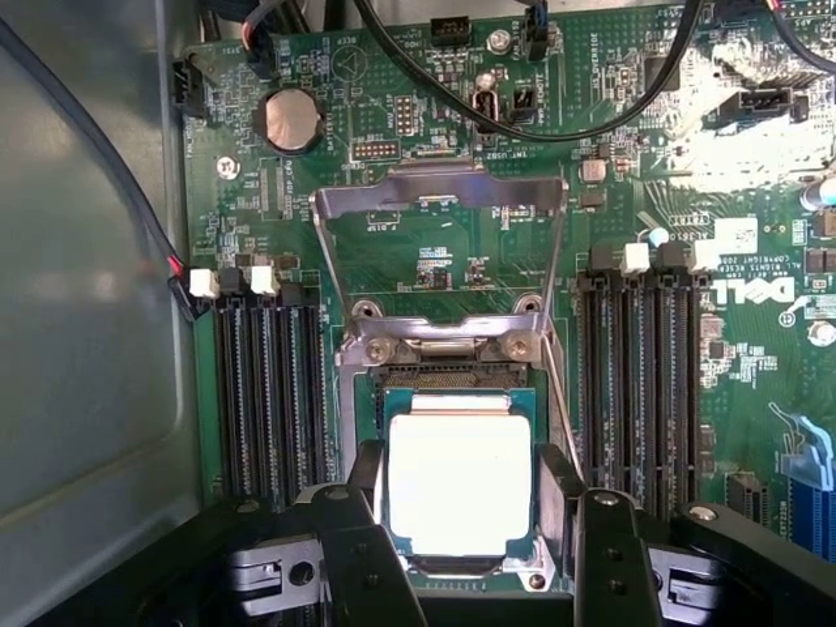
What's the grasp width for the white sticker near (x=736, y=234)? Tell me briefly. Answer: Around 0.5 inches, I'd say.
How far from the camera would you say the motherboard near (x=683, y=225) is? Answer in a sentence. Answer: The motherboard near (x=683, y=225) sits about 6.7 inches away.
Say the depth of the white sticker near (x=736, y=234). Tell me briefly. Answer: 6.6 inches, roughly.
